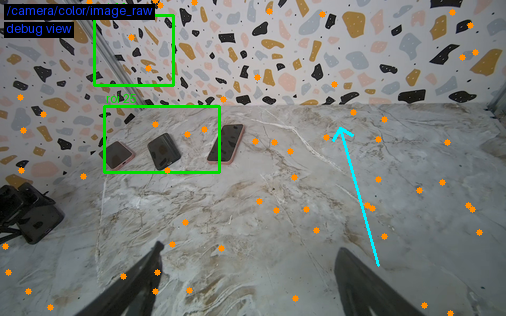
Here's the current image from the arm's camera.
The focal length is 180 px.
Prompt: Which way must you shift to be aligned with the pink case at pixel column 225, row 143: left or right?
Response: Left

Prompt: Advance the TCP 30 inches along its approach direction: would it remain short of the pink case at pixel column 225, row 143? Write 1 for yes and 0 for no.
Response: 0

